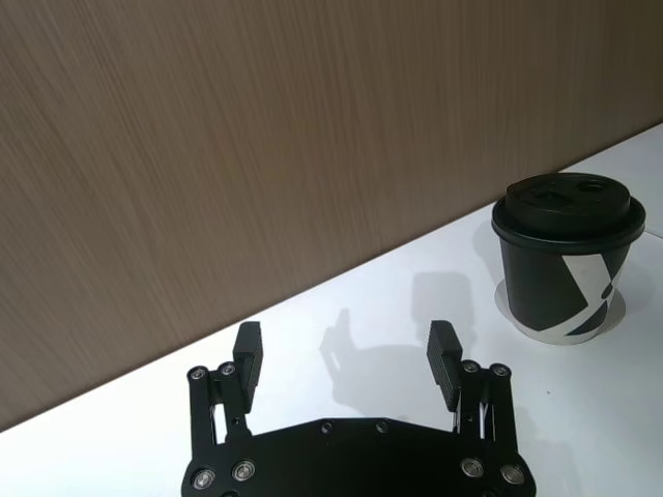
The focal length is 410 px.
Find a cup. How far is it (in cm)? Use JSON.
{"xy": [567, 227], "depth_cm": 24.2}
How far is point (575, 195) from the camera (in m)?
0.26
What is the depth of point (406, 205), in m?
0.45
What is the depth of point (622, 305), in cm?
31.3
